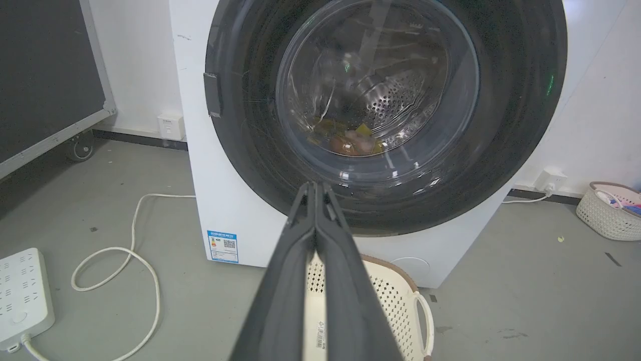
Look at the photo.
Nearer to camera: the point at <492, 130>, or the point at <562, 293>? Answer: point at <492, 130>
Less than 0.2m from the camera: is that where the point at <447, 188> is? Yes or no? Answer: No.
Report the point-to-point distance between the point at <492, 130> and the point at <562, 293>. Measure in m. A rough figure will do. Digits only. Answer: 0.74
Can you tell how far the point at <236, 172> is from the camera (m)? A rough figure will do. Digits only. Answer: 0.47
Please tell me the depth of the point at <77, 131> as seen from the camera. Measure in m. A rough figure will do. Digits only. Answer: 0.85
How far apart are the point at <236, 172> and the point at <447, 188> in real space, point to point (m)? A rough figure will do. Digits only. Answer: 0.38
